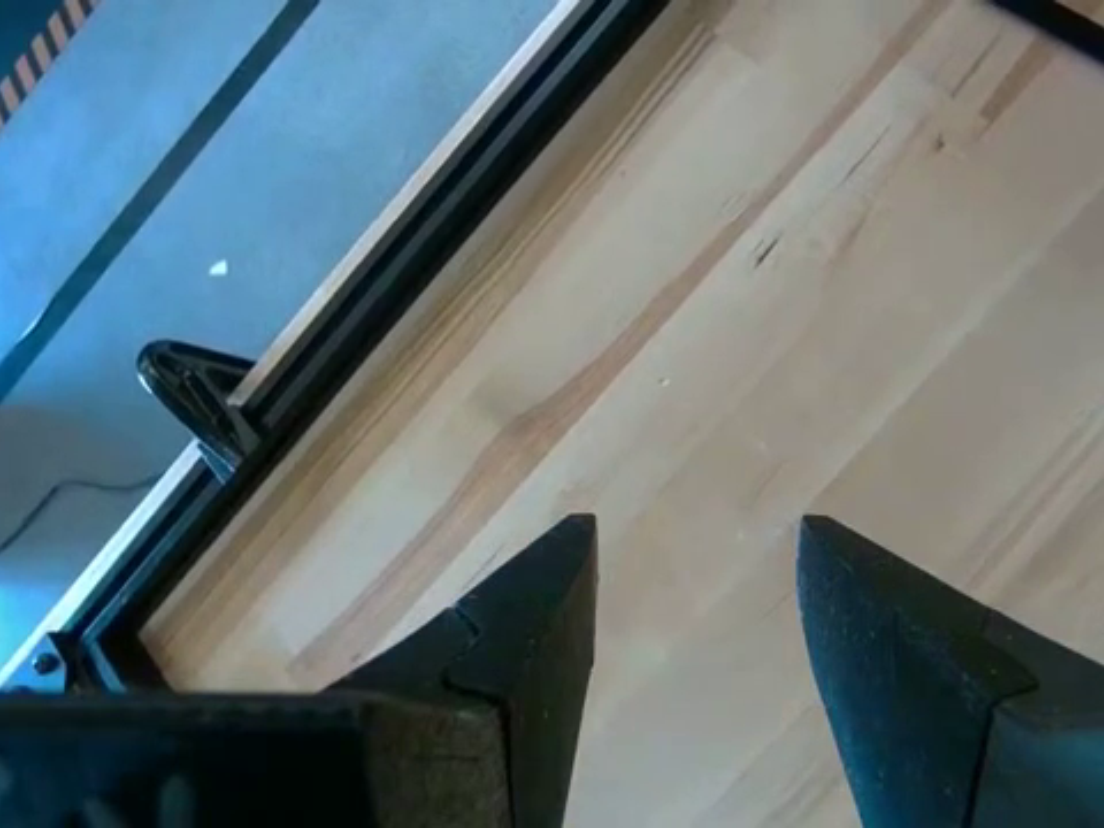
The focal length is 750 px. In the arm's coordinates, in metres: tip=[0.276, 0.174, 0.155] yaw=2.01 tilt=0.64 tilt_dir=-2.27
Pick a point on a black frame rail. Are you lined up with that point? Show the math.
Black frame rail: at (90, 656)
Going straight down, the gripper lands at: (811, 571)
Error right in the image: about -0.314 m
Error up in the image: about -0.034 m
Image right, in the arm's axes = (cos(yaw), sin(yaw)) = (cos(2.01), sin(2.01)) = (-0.425, 0.905)
Image up, in the arm's axes = (-sin(yaw), cos(yaw)) = (-0.905, -0.425)
Move = error right * image right + error up * image up = -0.314 * (-0.425, 0.905) + (-0.034) * (-0.905, -0.425) = (0.164, -0.270) m
Goal = tip + move = (0.276, 0.174) + (0.164, -0.270) = (0.440, -0.096) m
Length of the move = sqrt(0.164^2 + (-0.270)^2) = 0.316 m
Lined up (within 0.02 m)? 0.316 >= 0.02, so no
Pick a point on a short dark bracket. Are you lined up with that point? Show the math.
Short dark bracket: at (192, 376)
Going straight down, the gripper lands at: (811, 571)
Error right in the image: about -0.258 m
Error up in the image: about 0.087 m
Image right, in the arm's axes = (cos(yaw), sin(yaw)) = (cos(2.01), sin(2.01)) = (-0.425, 0.905)
Image up, in the arm's axes = (-sin(yaw), cos(yaw)) = (-0.905, -0.425)
Move = error right * image right + error up * image up = -0.258 * (-0.425, 0.905) + 0.087 * (-0.905, -0.425) = (0.031, -0.270) m
Goal = tip + move = (0.276, 0.174) + (0.031, -0.270) = (0.307, -0.096) m
Length of the move = sqrt(0.031^2 + (-0.270)^2) = 0.272 m
Lined up (within 0.02 m)? 0.272 >= 0.02, so no
